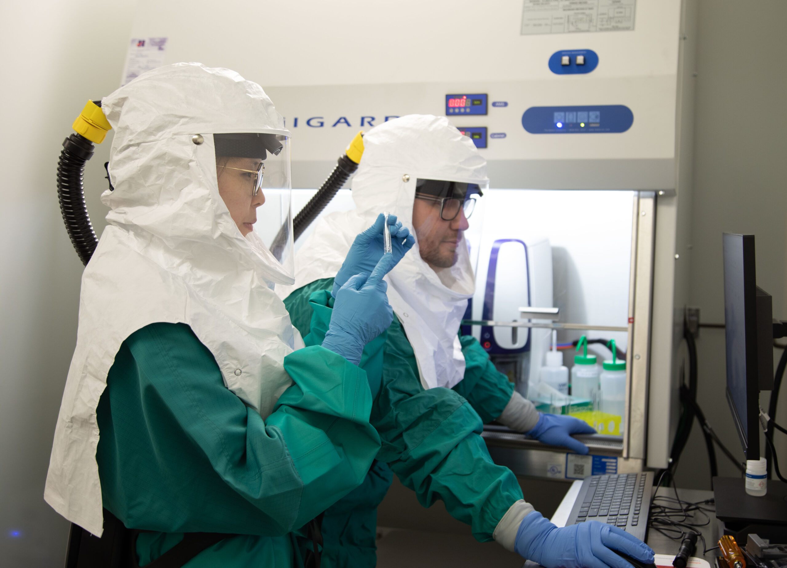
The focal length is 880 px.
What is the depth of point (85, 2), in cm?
202.1
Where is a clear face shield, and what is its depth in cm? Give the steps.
Pixel: (259, 190)
Opposite edges: (240, 133), (286, 273)
Apparent size = sqrt((286 - 240)^2 + (273 - 133)^2) = 147 px
Physical size ≈ 23.5 cm
Depth = focal length * physical size / apparent size = 880 * 23.5 / 147 = 140.7 cm
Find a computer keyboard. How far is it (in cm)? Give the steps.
Pixel: (615, 501)
Opposite edges: (574, 503), (649, 499)
Apparent size = sqrt((649 - 574)^2 + (503 - 499)^2) = 75 px
Physical size ≈ 13.7 cm
Depth = focal length * physical size / apparent size = 880 * 13.7 / 75 = 160.7 cm
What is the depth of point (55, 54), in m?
1.934
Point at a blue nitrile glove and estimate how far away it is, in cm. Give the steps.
Pixel: (360, 312)
Opposite edges: (340, 354), (389, 254)
Apparent size = sqrt((389 - 340)^2 + (354 - 254)^2) = 111 px
Physical size ≈ 17.7 cm
Depth = focal length * physical size / apparent size = 880 * 17.7 / 111 = 140.3 cm
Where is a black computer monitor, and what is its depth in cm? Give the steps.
Pixel: (746, 339)
Opposite edges: (741, 235), (752, 458)
Apparent size = sqrt((752 - 741)^2 + (458 - 235)^2) = 223 px
Physical size ≈ 34.8 cm
Depth = focal length * physical size / apparent size = 880 * 34.8 / 223 = 137.3 cm
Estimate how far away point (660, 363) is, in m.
1.821
